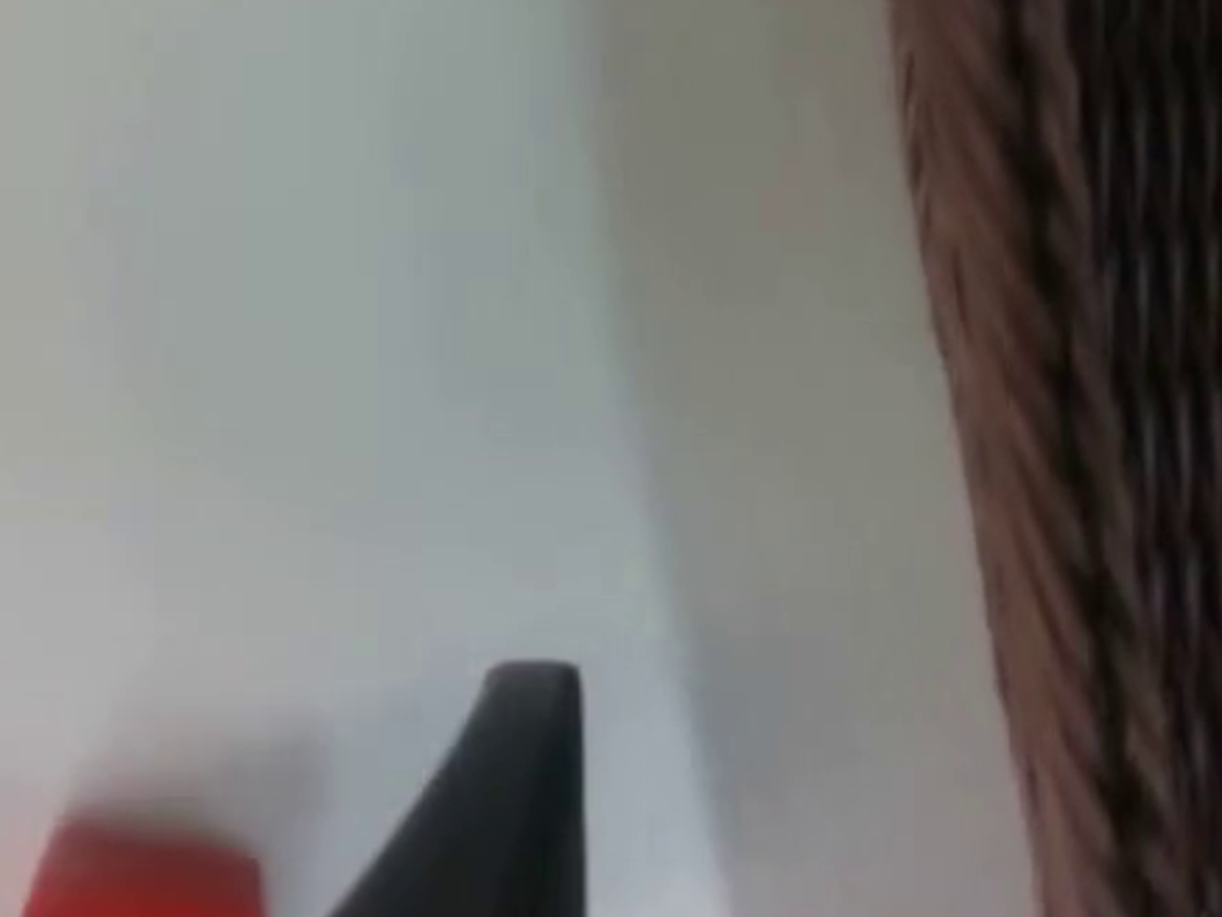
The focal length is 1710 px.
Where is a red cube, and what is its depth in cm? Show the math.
Location: (138, 893)
Opposite edges: (32, 884), (261, 884)
Apparent size = 261 - 32 = 229 px
Real size ≈ 3.0 cm
Depth = focal length · real size / apparent size = 1710 · 3.0 / 229 = 22.4 cm
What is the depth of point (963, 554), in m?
0.257
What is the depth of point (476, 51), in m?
0.245
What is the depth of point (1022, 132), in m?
0.192
